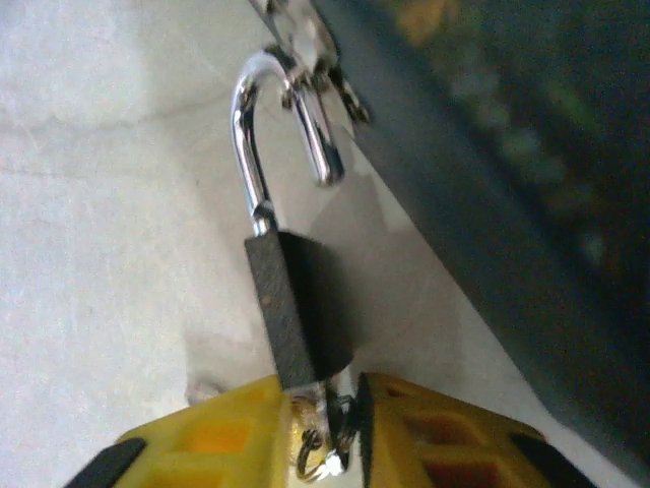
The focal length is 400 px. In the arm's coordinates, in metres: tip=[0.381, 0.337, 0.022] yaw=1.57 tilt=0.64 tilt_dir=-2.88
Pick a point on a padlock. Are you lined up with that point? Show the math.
Padlock: at (291, 266)
Going straight down, the gripper lands at: (326, 396)
Gap right in the picture ~ -0.001 m
Gap up in the picture ~ 0.027 m
Picture right, in the arm's axes = (cos(yaw), sin(yaw)) = (cos(1.57), sin(1.57)) = (0.001, 1.000)
Picture up, in the arm's axes = (-sin(yaw), cos(yaw)) = (-1.000, 0.001)
Move = gap right * picture right + gap up * picture up = -0.001 * (0.001, 1.000) + 0.027 * (-1.000, 0.001) = (-0.027, -0.001) m
New position = tip + move = (0.381, 0.337) + (-0.027, -0.001) = (0.354, 0.336) m
Length of the move = sqrt((-0.027)**2 + (-0.001)**2) = 0.027 m
Lined up (within 0.02 m)? 0.027 >= 0.02, so no
